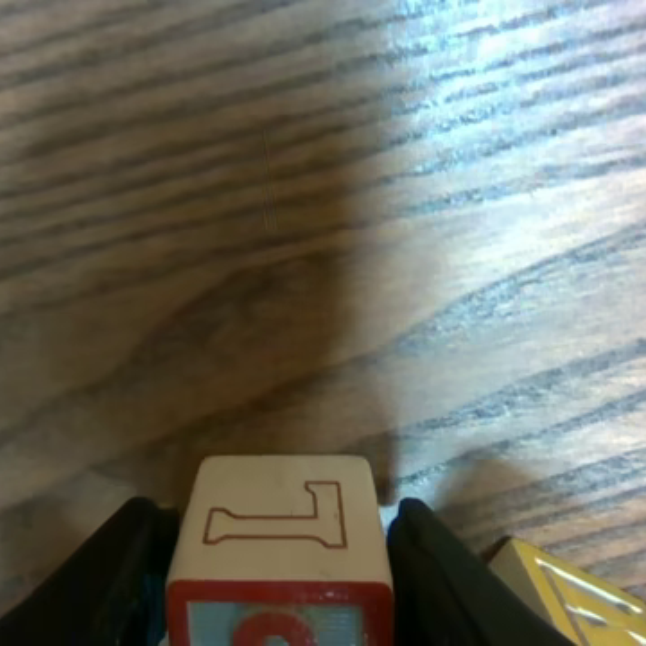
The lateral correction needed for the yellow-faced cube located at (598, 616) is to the right.
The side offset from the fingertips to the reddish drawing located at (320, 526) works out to 0.009 m right.
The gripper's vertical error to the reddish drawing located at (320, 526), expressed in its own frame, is 0.012 m up.
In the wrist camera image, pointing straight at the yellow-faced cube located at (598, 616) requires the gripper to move down.
